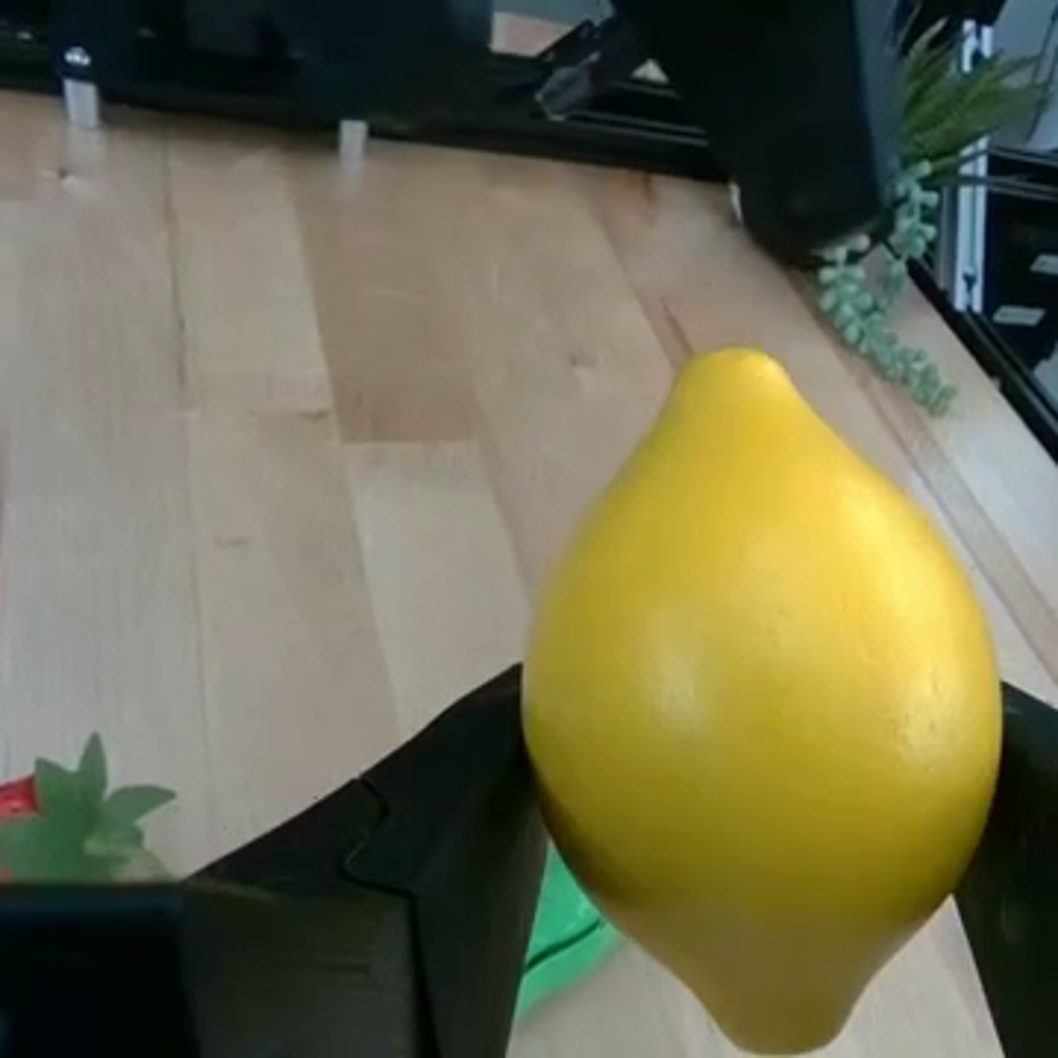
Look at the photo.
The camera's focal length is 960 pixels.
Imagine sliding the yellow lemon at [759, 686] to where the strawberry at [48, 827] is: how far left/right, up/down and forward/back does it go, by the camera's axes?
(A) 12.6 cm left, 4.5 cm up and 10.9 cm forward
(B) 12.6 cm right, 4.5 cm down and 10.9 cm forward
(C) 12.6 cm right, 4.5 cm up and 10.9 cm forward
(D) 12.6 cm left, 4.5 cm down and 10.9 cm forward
D
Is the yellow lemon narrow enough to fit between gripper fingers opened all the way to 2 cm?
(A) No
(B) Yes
A
